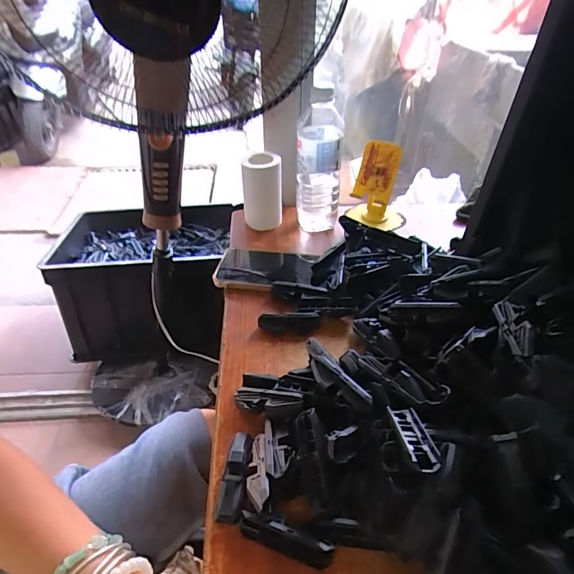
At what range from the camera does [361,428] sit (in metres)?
0.331

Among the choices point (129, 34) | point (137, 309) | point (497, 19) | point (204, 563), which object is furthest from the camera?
point (497, 19)

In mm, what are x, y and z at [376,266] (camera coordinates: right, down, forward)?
(114, -26, 516)

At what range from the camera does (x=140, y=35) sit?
1.506 ft

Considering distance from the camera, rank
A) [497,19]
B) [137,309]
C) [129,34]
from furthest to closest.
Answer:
[497,19] → [137,309] → [129,34]

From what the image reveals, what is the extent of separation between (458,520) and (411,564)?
2.93 inches

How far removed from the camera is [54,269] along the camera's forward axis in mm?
989

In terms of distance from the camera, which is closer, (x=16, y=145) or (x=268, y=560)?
(x=268, y=560)

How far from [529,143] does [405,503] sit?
1.181 feet

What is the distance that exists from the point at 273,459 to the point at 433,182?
771mm

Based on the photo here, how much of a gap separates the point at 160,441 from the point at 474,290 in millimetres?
363

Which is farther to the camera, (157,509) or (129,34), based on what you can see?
(129,34)

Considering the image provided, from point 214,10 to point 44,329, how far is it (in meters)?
1.258

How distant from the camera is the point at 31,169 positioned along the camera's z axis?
2.320 meters

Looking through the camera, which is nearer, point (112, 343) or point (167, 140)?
point (167, 140)

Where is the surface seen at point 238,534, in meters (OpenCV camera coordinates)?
(-0.037, 0.191, 0.315)

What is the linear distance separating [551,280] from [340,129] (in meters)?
0.362

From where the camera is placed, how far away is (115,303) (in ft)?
3.501

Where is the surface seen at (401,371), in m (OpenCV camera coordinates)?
(0.105, 0.077, 0.374)

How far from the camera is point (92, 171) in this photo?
7.179 feet

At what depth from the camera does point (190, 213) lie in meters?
1.319

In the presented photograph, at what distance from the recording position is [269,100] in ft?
1.901

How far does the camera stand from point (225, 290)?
0.545 metres
